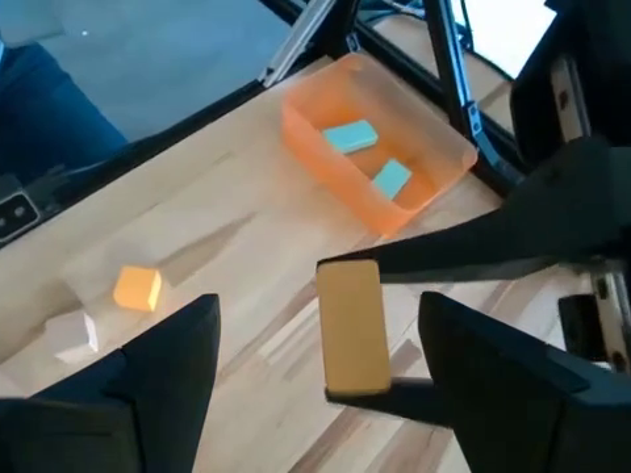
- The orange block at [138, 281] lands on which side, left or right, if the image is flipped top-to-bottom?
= left
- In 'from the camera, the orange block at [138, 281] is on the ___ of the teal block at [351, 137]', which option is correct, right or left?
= left
